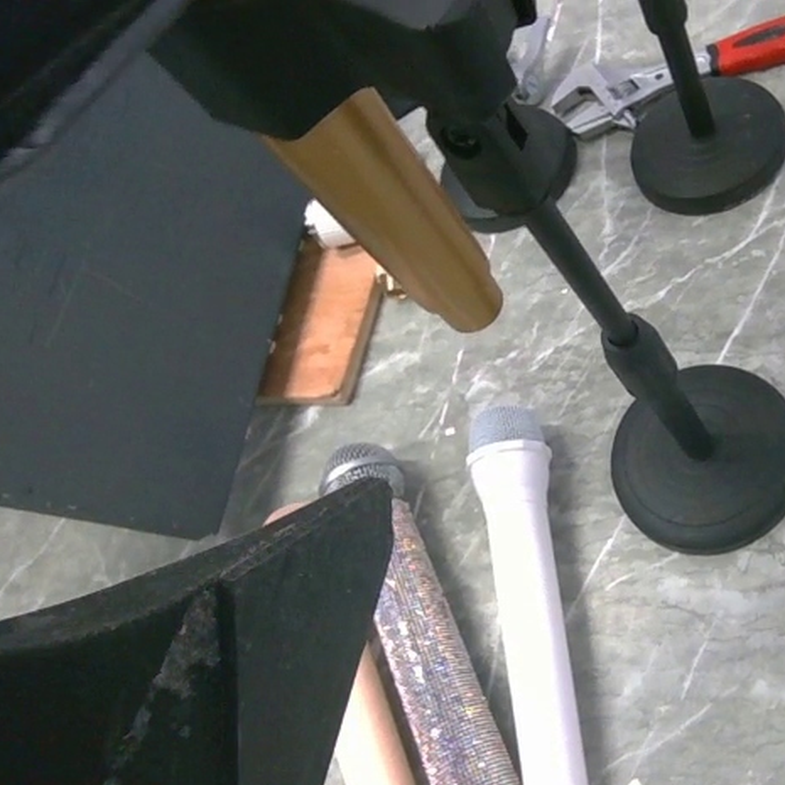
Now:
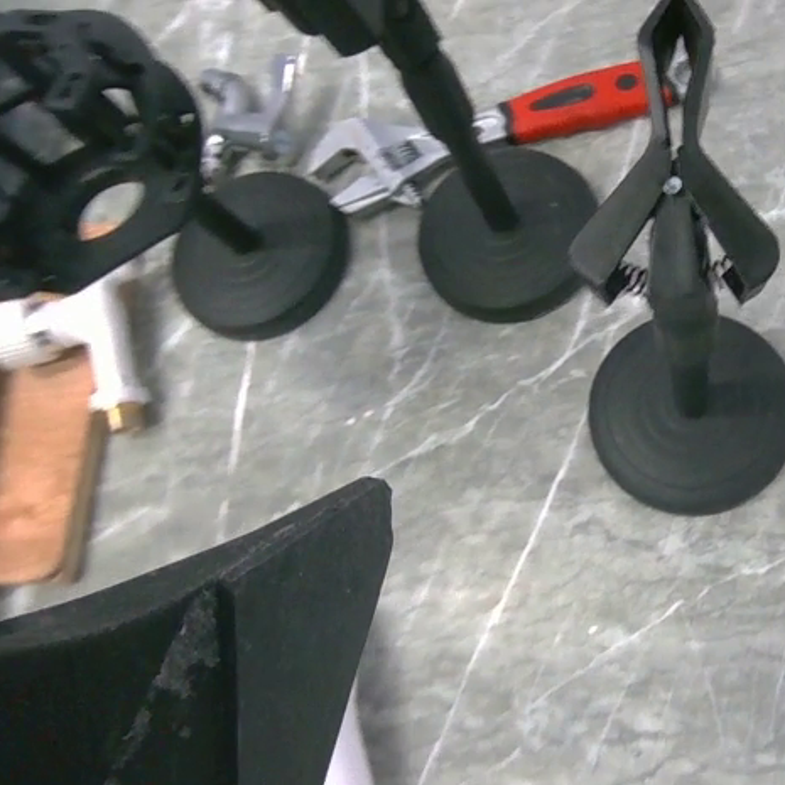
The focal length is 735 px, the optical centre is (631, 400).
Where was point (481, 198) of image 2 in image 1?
[689, 110]
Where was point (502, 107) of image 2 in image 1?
[709, 48]
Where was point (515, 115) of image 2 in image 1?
[721, 53]
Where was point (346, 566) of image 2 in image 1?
on the gripper
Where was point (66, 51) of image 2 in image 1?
out of view
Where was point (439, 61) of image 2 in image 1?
out of view
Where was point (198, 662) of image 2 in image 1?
on the gripper
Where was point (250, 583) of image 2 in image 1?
on the gripper
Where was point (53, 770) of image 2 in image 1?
on the gripper
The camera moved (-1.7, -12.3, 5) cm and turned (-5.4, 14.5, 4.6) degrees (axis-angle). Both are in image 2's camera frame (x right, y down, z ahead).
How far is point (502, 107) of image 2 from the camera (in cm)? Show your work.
In image 1: (709, 48)
Lens distortion: small
With the camera's turn undone = (709, 48) rotated by (5.4, -14.5, -4.6) degrees = (488, -44)
Shift in y = -44 - 107 = -151 px
Pixels from centre = -44 - 400 = -444 px
Depth = (focal length · move down - pixels from centre · move ahead) / shift = (735 · (-12.3) - (-444) · 5) / (-151) = (-9040.5 - (-2220)) / (-151) = -6820.5 / (-151) = 45.2 cm
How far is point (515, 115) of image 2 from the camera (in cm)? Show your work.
In image 1: (721, 53)
Lens distortion: small
With the camera's turn undone = (721, 53) rotated by (5.4, -14.5, -4.6) degrees = (501, -37)
Shift in y = -37 - 115 = -152 px
Pixels from centre = -37 - 400 = -437 px
Depth = (focal length · move down - pixels from centre · move ahead) / shift = (735 · (-12.3) - (-437) · 5) / (-152) = (-9040.5 - (-2185)) / (-152) = -6855.5 / (-152) = 45.1 cm
